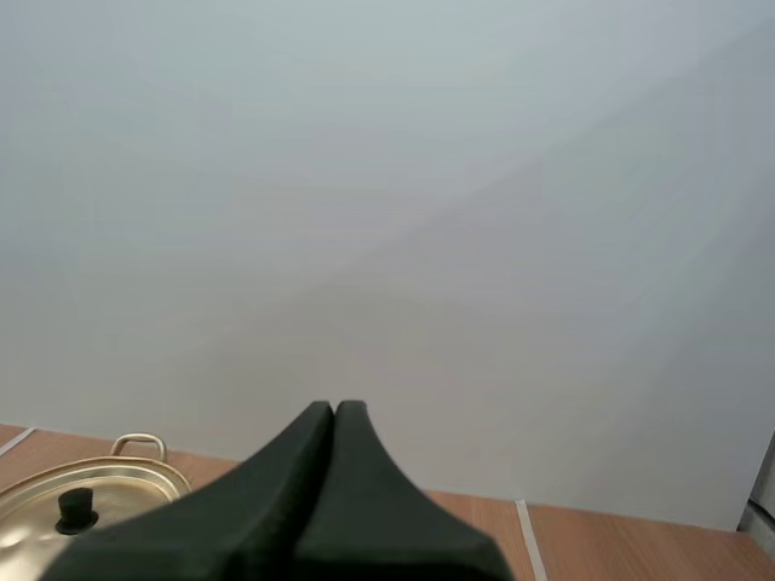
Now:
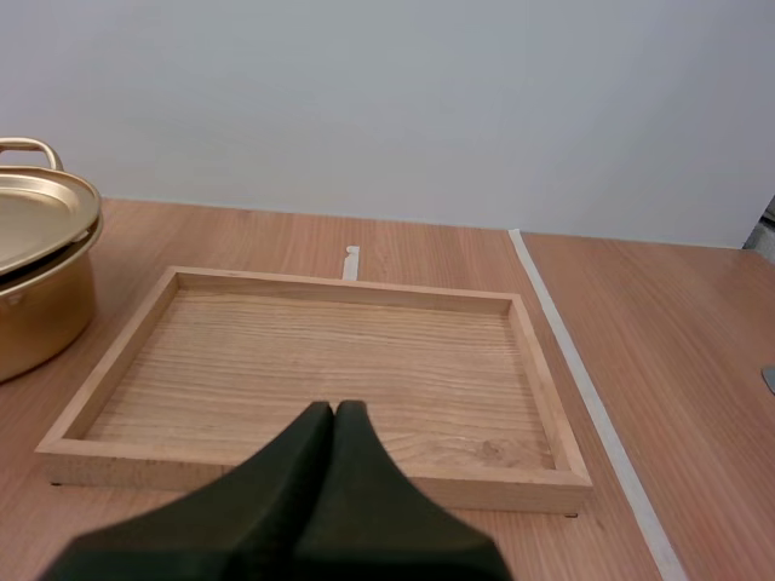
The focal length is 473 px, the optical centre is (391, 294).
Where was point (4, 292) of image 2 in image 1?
out of view
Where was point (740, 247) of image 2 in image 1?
[734, 529]
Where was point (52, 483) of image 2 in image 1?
out of view
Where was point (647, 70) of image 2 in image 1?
[619, 386]
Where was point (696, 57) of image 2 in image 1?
[657, 379]
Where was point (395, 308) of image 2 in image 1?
out of view
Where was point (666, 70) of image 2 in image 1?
[635, 387]
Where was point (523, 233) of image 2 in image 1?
[529, 504]
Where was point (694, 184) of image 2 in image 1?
[676, 472]
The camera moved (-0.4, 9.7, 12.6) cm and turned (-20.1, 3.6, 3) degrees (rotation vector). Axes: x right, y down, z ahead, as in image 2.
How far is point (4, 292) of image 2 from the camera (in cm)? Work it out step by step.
In image 1: out of view, so can't triangulate
Depth by eye ~ 23.0 cm
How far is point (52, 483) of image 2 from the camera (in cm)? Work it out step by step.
In image 1: out of view, so can't triangulate
Depth by eye ~ 22.4 cm
